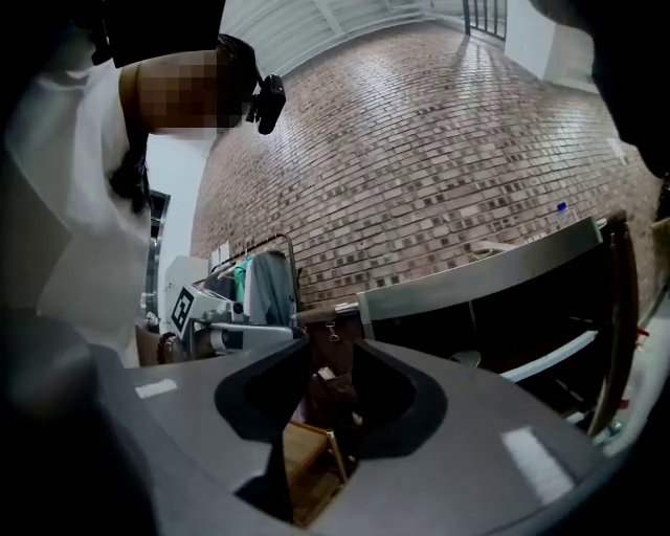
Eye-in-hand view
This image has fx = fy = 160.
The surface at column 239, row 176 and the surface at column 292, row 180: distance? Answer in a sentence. The distance separating the surface at column 239, row 176 and the surface at column 292, row 180 is roughly 103cm.
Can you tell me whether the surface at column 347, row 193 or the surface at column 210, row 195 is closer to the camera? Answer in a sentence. The nearer to the camera, of the surface at column 347, row 193 and the surface at column 210, row 195, is the surface at column 347, row 193.
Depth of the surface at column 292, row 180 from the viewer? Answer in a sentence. The surface at column 292, row 180 has a depth from the camera of 122cm.
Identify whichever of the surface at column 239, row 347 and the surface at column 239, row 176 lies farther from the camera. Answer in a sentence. Looking at the surface at column 239, row 347 and the surface at column 239, row 176, the one further back is the surface at column 239, row 176.
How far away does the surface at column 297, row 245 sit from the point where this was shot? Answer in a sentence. The camera's distance to the surface at column 297, row 245 comes out to 112cm.
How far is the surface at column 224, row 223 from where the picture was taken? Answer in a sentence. The estimated depth of the surface at column 224, row 223 from the camera is 166cm.
